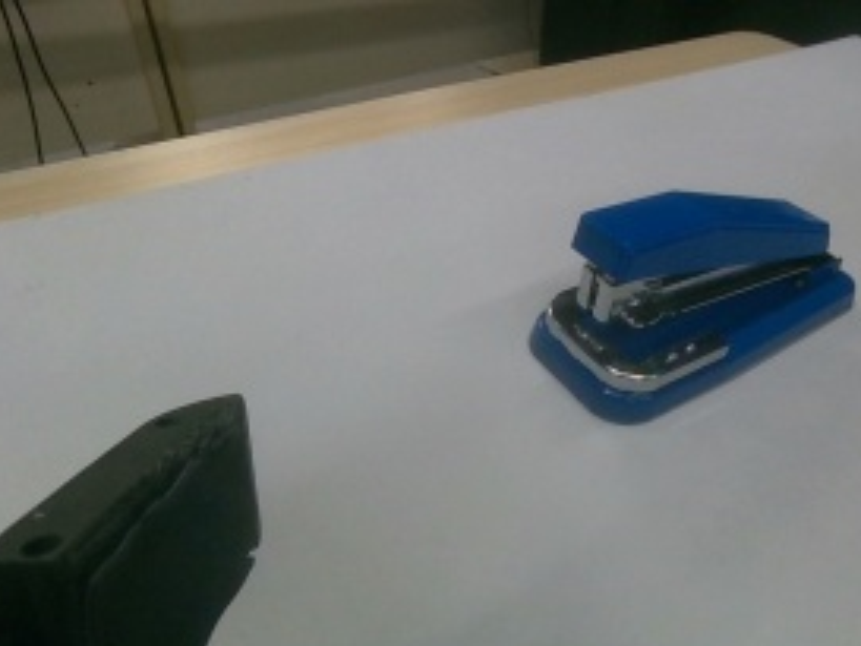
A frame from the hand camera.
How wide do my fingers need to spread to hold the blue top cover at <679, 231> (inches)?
1.0in
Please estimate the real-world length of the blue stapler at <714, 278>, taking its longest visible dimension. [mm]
111mm
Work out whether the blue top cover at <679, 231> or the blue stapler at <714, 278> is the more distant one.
the blue stapler
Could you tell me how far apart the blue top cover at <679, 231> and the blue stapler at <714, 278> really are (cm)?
4.1cm
